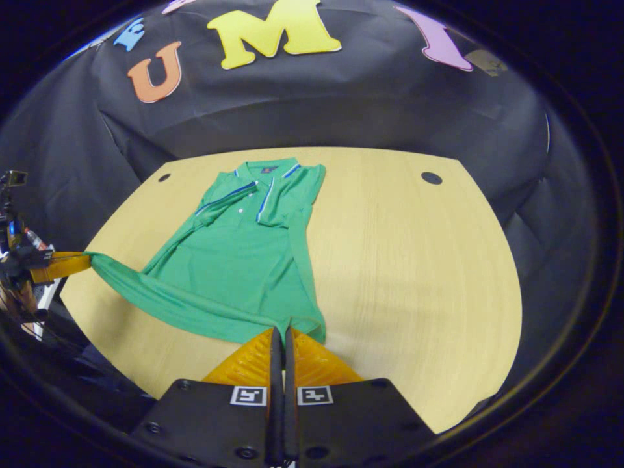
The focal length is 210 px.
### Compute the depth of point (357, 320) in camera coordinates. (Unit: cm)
23.8 centimetres

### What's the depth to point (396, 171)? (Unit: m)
0.470 metres

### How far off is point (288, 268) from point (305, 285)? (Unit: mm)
42 millimetres

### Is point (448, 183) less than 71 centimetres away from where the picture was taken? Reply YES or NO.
YES

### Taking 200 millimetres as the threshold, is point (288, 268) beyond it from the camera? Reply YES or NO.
YES

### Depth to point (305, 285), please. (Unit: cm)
27.8 centimetres

